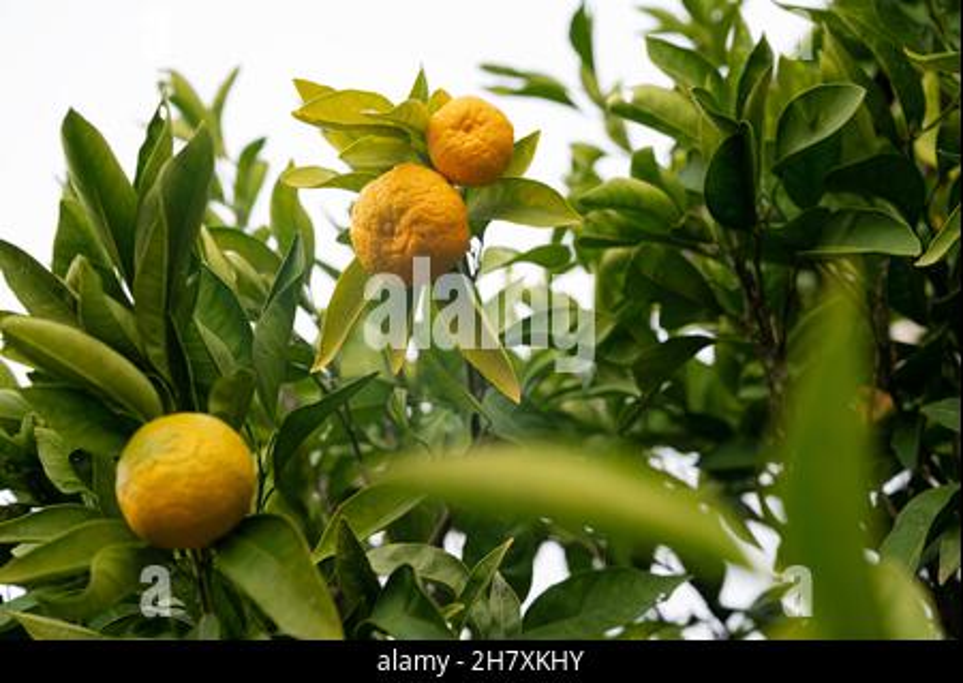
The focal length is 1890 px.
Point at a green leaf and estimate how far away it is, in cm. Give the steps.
Position in the image: (572, 495)
Endpoints: (401, 461), (726, 534)
Span in pixels = √((726 - 401)² + (534 - 461)²) = 333 px
Actual span ≈ 8.4 cm
Depth = focal length × actual span / span in pixels = 1890 × 8.4 / 333 = 47.7 cm
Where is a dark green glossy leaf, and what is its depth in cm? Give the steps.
Position in the image: (101, 189)
Endpoints: (71, 110), (133, 270)
Span in pixels = √((133 - 71)² + (270 - 110)²) = 172 px
Actual span ≈ 7.7 cm
Depth = focal length × actual span / span in pixels = 1890 × 7.7 / 172 = 84.6 cm
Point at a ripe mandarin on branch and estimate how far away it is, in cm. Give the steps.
Position in the image: (185, 480)
Endpoints: (127, 521), (242, 439)
Span in pixels = √((242 - 127)² + (521 - 439)²) = 141 px
Actual span ≈ 5.7 cm
Depth = focal length × actual span / span in pixels = 1890 × 5.7 / 141 = 76.4 cm
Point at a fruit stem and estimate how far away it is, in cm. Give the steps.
Position in the image: (202, 579)
Endpoints: (197, 551), (208, 613)
Span in pixels = √((208 - 197)² + (613 - 551)²) = 63 px
Actual span ≈ 2.8 cm
Depth = focal length × actual span / span in pixels = 1890 × 2.8 / 63 = 84.0 cm
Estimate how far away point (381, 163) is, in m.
0.931
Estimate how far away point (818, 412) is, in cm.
46.1
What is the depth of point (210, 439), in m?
0.773
